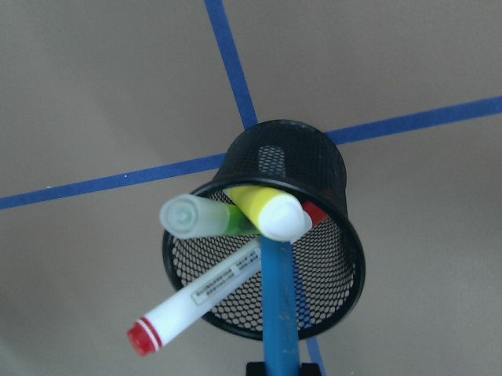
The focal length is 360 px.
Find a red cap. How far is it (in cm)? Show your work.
Position in the image: (140, 340)
Edges: (133, 327), (147, 352)
Span in the image = sqrt((147 - 133)^2 + (352 - 327)^2) = 29 px
Physical span: about 1.2 cm
Distance from the camera = focal length * physical span / span in the image = 360 * 1.2 / 29 = 14.9 cm
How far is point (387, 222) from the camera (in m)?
0.24
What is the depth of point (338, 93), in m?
0.21
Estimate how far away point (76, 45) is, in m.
0.23
